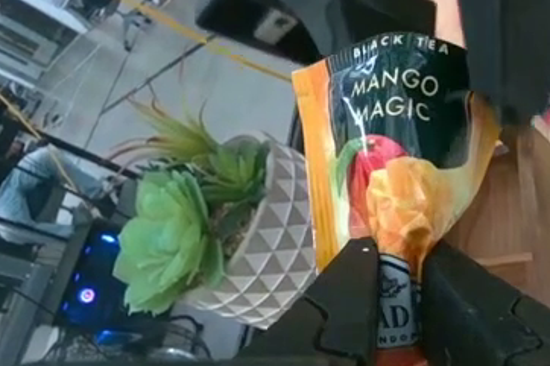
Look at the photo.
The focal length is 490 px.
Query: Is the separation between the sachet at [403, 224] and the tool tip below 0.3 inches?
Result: No
